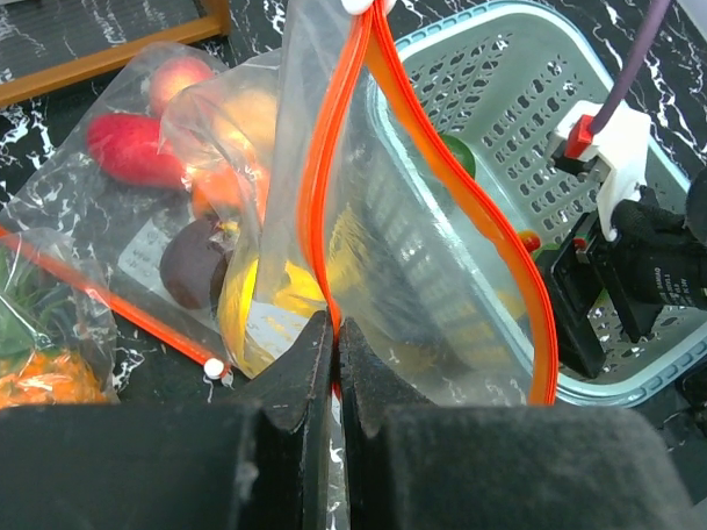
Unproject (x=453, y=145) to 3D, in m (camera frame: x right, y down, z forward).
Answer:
(0.099, -0.118, 0.455)

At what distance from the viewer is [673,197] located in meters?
0.35

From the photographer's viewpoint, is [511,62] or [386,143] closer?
[386,143]

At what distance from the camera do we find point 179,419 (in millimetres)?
32

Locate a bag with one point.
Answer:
(431,273)

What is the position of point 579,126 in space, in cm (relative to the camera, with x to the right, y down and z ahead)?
(13.0, -7.9, 26.2)

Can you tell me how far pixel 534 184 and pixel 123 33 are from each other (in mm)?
475

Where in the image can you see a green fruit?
(460, 159)

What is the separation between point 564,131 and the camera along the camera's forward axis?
27.1 cm

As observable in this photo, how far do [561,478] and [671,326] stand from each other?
37.1cm

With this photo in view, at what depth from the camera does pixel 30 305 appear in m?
0.33

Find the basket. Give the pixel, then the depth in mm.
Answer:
(522, 88), 439 mm

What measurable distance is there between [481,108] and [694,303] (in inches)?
11.29

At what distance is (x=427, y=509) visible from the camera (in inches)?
1.14

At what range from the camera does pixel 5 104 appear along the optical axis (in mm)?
432

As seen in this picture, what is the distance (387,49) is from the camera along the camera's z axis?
0.411 feet

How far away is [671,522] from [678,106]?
2.368 ft

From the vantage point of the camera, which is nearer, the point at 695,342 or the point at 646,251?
the point at 646,251

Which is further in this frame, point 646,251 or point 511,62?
point 511,62

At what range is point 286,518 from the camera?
55 mm

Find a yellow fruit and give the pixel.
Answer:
(303, 287)
